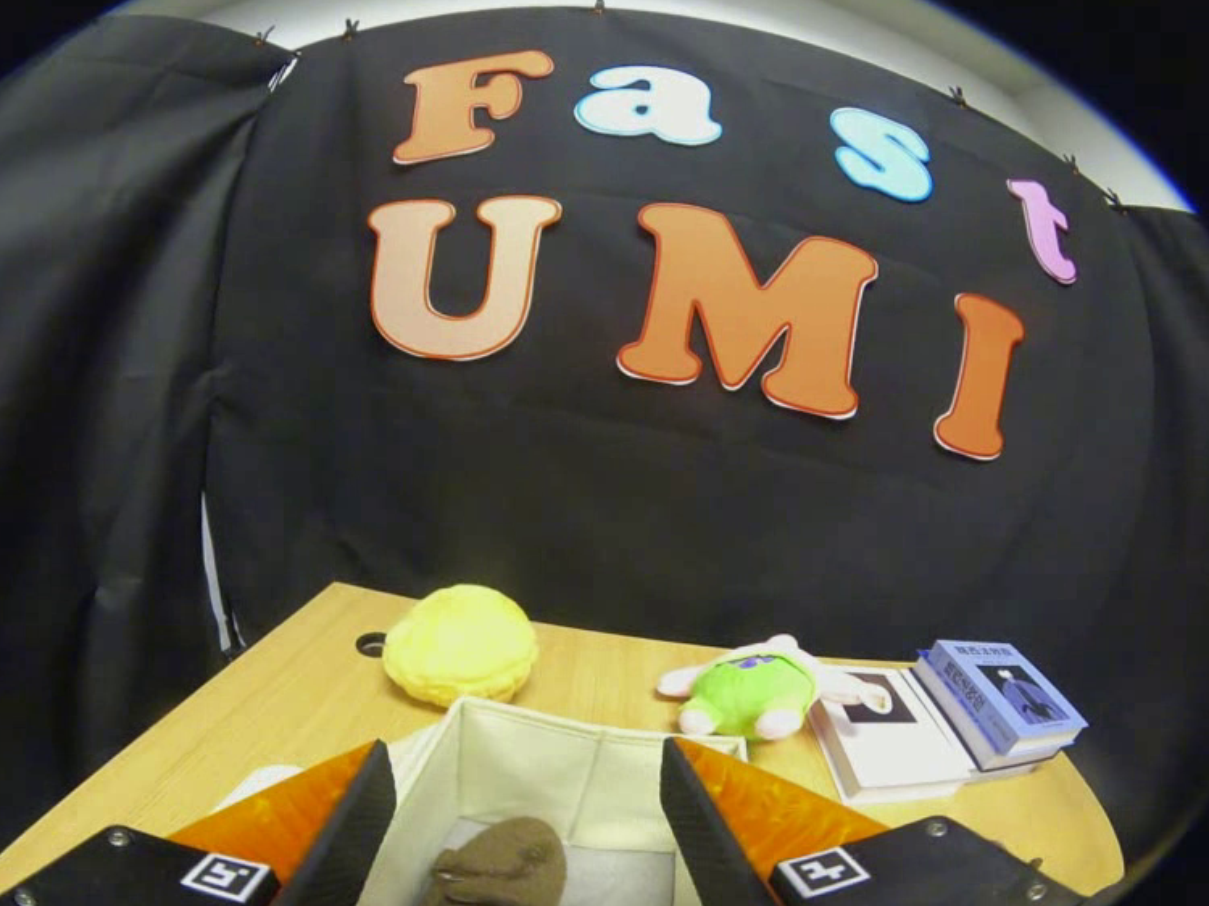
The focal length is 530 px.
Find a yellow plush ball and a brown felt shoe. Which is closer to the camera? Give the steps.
Yellow plush ball: pixel (461, 640), depth: about 51.0 cm
Brown felt shoe: pixel (497, 882), depth: about 29.3 cm
Depths: 29.3 < 51.0
Closer to the camera: brown felt shoe
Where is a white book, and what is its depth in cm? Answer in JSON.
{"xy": [898, 761], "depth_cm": 40.8}
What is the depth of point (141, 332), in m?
0.642
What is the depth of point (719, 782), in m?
0.112
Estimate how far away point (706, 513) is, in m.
0.751
